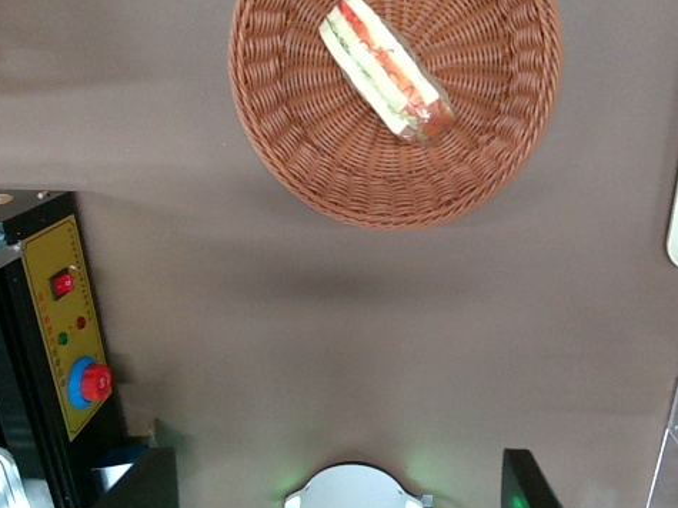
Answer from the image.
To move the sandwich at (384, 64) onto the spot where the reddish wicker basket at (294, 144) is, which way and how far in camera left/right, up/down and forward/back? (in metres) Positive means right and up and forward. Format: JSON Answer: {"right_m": -0.089, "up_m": -0.040, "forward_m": 0.102}
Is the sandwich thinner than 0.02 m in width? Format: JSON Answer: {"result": false}
